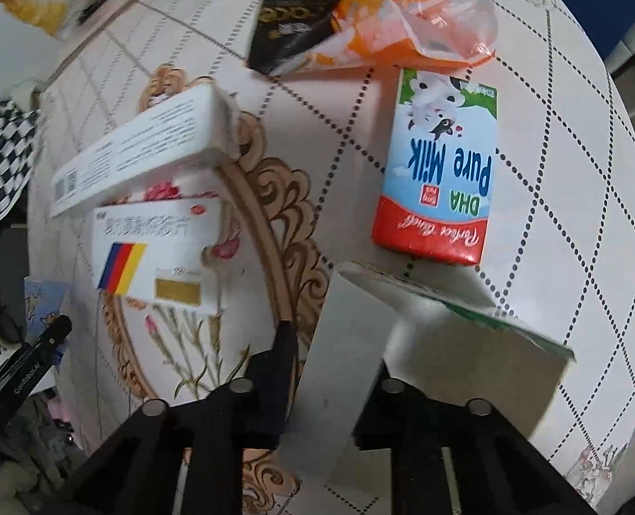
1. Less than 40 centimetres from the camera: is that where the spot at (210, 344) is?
Yep
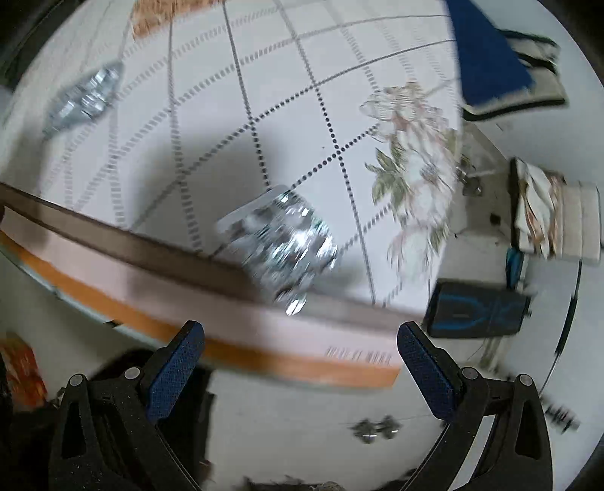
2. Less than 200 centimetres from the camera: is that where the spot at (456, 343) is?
Yep
